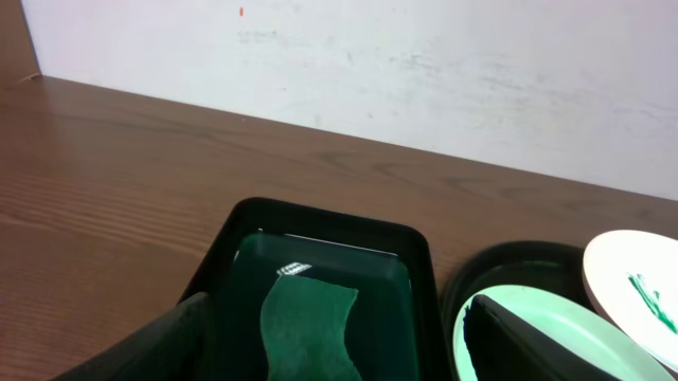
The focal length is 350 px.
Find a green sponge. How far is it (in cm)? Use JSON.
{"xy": [307, 303], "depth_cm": 25.8}
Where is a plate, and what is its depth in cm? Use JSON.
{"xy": [575, 327], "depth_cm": 31.1}
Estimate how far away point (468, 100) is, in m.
0.562
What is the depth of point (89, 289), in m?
0.270
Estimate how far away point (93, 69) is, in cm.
57.8
